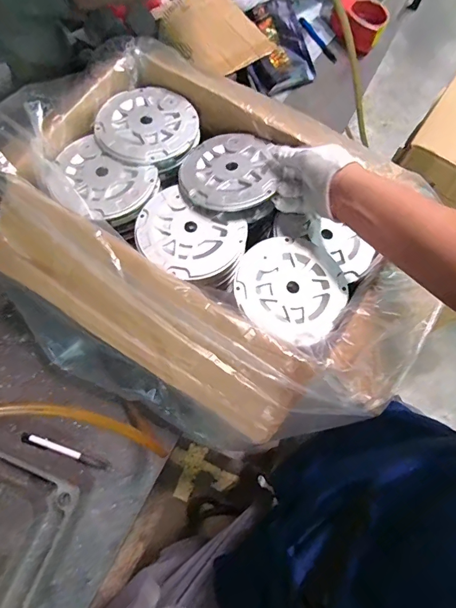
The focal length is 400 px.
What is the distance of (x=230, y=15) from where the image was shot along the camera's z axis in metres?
0.769

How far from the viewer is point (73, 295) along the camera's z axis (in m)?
0.497

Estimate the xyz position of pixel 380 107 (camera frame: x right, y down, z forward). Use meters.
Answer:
(0.585, -0.755, 1.542)

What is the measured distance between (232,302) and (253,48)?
0.544 metres

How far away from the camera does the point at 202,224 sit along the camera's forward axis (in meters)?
0.507

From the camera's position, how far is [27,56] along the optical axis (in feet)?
1.992

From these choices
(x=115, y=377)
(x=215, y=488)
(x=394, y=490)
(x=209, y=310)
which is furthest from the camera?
(x=215, y=488)

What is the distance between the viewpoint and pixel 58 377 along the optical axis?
0.605 meters

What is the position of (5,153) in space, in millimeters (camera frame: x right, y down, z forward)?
(-265, -179, 477)

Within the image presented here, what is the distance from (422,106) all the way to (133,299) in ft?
5.142

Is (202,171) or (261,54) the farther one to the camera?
(261,54)

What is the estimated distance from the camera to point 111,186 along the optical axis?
0.515m

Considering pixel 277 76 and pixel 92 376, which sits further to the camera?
pixel 277 76

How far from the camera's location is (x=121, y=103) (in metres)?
0.558

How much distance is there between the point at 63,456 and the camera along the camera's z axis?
0.582m

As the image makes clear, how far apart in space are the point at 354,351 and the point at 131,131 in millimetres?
397

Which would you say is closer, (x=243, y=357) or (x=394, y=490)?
(x=394, y=490)

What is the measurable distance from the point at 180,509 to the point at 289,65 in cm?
106.8

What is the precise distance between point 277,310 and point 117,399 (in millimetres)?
285

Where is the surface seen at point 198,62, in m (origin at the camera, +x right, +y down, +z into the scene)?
(-0.052, -0.432, 0.720)

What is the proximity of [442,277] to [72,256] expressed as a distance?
405 mm

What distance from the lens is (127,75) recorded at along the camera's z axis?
554 millimetres

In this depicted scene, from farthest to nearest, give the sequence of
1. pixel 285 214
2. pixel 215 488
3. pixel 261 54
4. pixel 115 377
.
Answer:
pixel 215 488, pixel 261 54, pixel 115 377, pixel 285 214
